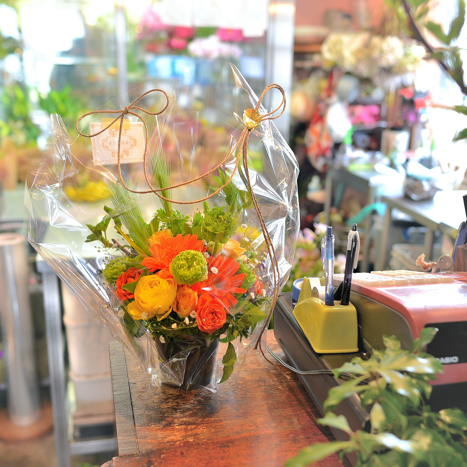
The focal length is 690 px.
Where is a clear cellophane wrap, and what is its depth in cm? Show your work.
Pixel: (186, 159)
Opposite edges: (123, 343), (226, 63)
Span in pixels = sqrt((226 - 123)^2 + (343 - 63)^2) = 298 px
Physical span ≈ 41.1 cm
Depth = focal length * physical span / span in pixels = 690 * 41.1 / 298 = 95.2 cm
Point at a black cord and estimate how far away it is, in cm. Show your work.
Pixel: (303, 372)
Opposite edges: (266, 350), (350, 377)
Span in pixels = sqrt((350 - 266)^2 + (377 - 350)^2) = 88 px
Physical span ≈ 11.5 cm
Depth = focal length * physical span / span in pixels = 690 * 11.5 / 88 = 90.2 cm
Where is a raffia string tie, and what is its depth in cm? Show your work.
Pixel: (242, 145)
Opposite edges: (148, 91), (274, 364)
Span in pixels = sqrt((274 - 148)^2 + (364 - 91)^2) = 301 px
Physical span ≈ 39.8 cm
Depth = focal length * physical span / span in pixels = 690 * 39.8 / 301 = 91.2 cm
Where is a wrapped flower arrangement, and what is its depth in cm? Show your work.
Pixel: (173, 230)
Opposite edges: (152, 90), (199, 385)
Span in pixels = sqrt((199 - 152)^2 + (385 - 90)^2) = 299 px
Physical span ≈ 40.2 cm
Depth = focal length * physical span / span in pixels = 690 * 40.2 / 299 = 92.8 cm
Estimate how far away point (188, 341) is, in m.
0.89
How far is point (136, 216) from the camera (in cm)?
90.1
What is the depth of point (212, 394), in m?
0.94
